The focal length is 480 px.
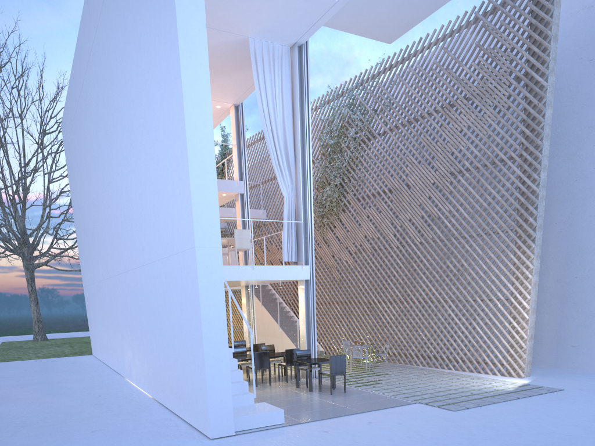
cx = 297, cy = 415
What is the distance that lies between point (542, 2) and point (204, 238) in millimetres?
4517

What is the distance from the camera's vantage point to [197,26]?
303 centimetres

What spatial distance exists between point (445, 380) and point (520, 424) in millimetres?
2050

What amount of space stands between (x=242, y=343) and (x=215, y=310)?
3.85 m

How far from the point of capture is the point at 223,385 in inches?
141

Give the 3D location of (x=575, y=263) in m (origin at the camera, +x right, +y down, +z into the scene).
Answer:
(3.43, -1.87, 5.90)

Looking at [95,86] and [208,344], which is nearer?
[208,344]

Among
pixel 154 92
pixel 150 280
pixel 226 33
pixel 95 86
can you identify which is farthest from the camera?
pixel 95 86

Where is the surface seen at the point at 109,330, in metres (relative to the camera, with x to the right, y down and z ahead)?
(-2.92, -1.32, 7.42)

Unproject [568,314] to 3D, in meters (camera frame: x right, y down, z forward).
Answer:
(3.44, -1.28, 6.07)

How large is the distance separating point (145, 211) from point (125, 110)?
1025 mm

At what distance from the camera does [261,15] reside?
4.71 m

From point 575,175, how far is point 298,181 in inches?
131

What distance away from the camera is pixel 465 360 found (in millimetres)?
6229

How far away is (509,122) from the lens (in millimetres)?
6387

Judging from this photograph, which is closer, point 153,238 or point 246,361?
point 153,238

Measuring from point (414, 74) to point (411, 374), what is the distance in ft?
12.7

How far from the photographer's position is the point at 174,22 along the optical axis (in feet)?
9.90

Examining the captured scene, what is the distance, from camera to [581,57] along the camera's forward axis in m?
5.50

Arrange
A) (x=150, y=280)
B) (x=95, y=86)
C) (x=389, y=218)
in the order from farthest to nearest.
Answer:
(x=389, y=218), (x=95, y=86), (x=150, y=280)

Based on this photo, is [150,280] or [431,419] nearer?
[431,419]

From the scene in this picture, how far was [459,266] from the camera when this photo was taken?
6072 millimetres

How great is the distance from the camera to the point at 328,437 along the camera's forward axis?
3.58m
